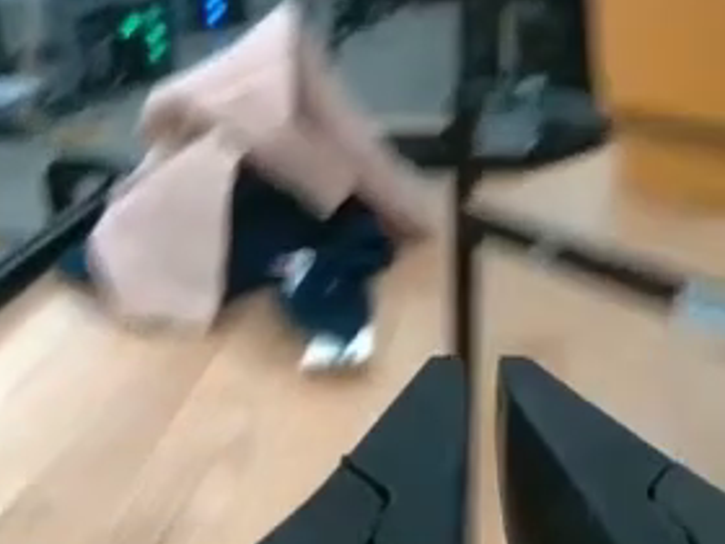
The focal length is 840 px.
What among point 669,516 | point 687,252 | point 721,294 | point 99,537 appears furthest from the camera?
point 99,537

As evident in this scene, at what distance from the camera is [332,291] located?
485 millimetres

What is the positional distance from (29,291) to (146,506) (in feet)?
0.83

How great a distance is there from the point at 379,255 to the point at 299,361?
0.397ft

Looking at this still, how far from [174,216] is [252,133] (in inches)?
2.74

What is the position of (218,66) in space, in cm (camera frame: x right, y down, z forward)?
(-9.4, -13.5, 55.3)

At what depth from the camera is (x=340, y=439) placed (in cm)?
39.2

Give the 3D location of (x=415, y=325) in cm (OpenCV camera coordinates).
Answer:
(3.1, 3.0, 48.4)

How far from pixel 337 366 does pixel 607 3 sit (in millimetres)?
260

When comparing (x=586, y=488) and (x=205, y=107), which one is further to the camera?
(x=205, y=107)

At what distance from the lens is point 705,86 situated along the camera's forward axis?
215mm

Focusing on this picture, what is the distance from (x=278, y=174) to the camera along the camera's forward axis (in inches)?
20.94

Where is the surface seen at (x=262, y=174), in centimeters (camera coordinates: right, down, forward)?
(-6.2, -6.2, 53.3)

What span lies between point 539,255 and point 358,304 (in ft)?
0.87

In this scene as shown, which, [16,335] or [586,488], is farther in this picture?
[16,335]

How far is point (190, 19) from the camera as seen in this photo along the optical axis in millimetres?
4926

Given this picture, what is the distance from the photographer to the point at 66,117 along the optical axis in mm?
4508

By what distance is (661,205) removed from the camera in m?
0.24

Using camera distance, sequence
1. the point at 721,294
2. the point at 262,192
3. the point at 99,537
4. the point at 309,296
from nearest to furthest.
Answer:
the point at 721,294 → the point at 99,537 → the point at 309,296 → the point at 262,192

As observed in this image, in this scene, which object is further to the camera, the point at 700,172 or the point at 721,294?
the point at 700,172

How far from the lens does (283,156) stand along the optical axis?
526 millimetres

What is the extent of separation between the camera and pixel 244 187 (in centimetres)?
52.5

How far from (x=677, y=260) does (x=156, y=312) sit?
1.185ft
